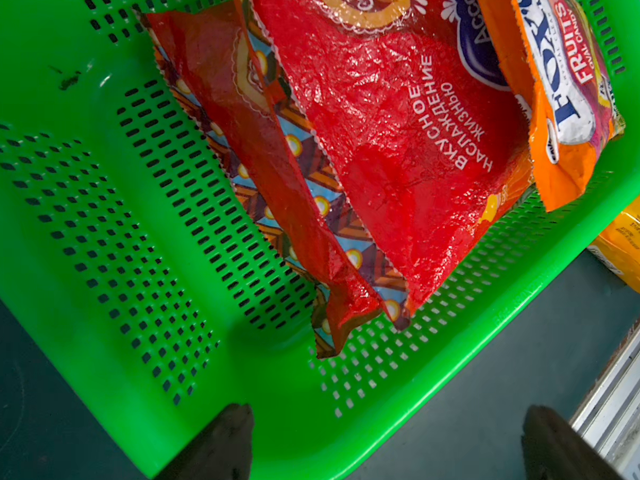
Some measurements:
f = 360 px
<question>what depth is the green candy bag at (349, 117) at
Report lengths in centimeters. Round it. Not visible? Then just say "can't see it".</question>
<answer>can't see it</answer>
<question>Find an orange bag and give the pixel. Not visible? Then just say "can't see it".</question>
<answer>(552, 82)</answer>
